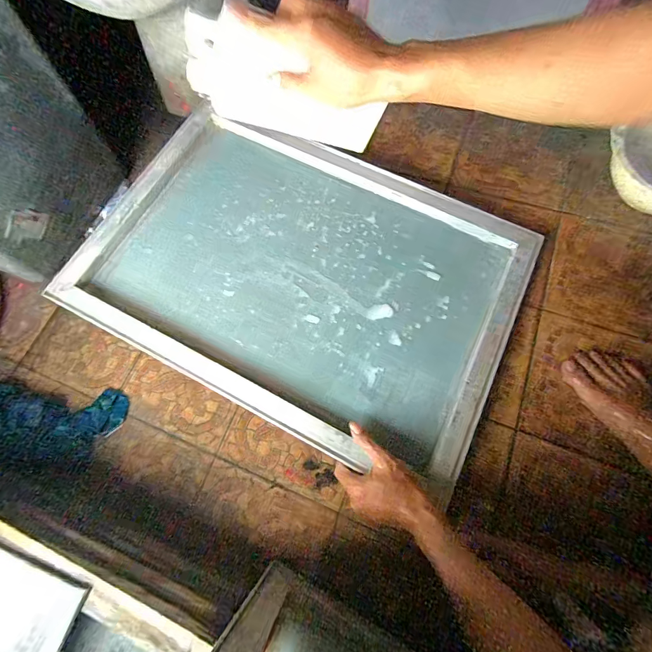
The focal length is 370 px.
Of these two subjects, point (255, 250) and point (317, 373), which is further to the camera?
point (255, 250)

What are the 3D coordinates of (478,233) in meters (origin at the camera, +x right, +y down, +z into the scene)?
(0.259, -0.159, 0.629)

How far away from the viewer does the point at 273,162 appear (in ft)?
2.210

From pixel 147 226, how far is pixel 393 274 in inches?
17.07

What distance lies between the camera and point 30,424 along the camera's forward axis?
582 mm

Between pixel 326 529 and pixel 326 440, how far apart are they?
0.119m

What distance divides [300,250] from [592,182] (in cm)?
52.2

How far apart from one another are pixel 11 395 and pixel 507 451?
786 millimetres

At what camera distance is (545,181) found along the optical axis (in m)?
0.662

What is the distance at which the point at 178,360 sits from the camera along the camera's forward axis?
21.17 inches

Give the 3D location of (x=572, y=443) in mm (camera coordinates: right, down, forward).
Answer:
(341, 161, 532)

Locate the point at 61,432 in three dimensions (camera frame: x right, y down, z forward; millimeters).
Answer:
(-415, 165, 574)

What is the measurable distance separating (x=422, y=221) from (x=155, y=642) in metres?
0.653

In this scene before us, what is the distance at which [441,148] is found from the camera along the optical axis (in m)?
0.710

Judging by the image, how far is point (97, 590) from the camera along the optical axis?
1.281 feet

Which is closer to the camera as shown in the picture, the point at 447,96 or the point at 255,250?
the point at 447,96

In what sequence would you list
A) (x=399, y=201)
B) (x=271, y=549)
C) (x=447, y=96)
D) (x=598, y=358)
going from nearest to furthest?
(x=447, y=96)
(x=271, y=549)
(x=598, y=358)
(x=399, y=201)

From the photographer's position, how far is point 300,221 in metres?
0.636

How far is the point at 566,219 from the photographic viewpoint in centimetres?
64.4

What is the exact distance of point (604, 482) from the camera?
50.3 centimetres

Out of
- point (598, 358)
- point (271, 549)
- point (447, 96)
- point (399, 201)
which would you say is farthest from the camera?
point (399, 201)

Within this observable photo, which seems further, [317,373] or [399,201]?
[399,201]

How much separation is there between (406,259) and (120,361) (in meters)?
0.519
